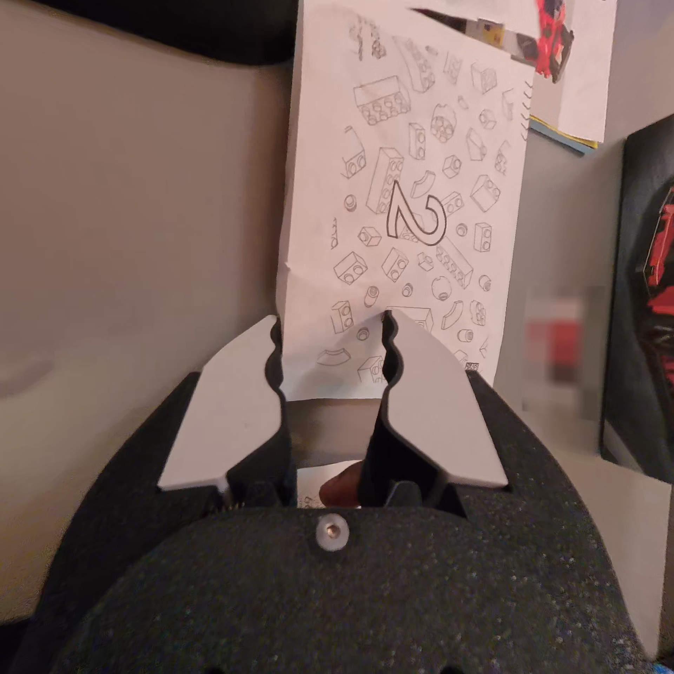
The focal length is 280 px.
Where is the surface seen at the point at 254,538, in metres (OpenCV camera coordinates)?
(-0.014, 0.035, 0.049)

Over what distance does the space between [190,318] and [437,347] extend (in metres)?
0.11

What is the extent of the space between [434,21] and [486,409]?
0.19 meters

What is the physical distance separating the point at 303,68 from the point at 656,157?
0.871 feet

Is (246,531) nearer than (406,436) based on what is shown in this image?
Yes

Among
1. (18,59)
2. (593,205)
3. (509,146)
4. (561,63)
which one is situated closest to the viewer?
(18,59)

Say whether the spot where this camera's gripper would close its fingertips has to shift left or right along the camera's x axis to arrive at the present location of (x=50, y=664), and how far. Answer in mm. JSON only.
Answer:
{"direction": "left", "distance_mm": 39}

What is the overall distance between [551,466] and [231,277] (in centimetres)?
14.0

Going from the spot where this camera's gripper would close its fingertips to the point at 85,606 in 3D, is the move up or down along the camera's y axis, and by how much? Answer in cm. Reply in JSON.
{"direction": "down", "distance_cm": 5.2}

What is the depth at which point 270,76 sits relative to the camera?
0.14 metres

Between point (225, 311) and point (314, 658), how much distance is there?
0.13 metres

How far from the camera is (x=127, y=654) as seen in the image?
0.04 m

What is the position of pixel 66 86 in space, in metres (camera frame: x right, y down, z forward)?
(-0.112, -0.103, 0.117)

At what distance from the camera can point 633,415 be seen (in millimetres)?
214

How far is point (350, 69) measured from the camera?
12.7 cm

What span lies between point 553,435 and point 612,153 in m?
0.23

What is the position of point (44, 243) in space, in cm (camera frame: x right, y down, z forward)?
(-12.1, -3.9, 11.7)

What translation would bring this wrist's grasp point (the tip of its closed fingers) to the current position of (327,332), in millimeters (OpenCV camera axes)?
(-4, 7, -8)

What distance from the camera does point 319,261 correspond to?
0.423 feet

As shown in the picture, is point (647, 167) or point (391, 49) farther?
point (647, 167)

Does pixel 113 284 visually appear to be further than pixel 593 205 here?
No

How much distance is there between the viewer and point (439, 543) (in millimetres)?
48

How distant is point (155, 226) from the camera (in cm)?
12.9

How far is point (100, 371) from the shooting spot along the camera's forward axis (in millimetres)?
125

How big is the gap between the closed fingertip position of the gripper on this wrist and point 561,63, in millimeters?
241

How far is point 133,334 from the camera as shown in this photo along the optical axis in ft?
0.42

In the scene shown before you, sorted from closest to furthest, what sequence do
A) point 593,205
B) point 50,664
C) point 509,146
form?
point 50,664 < point 509,146 < point 593,205
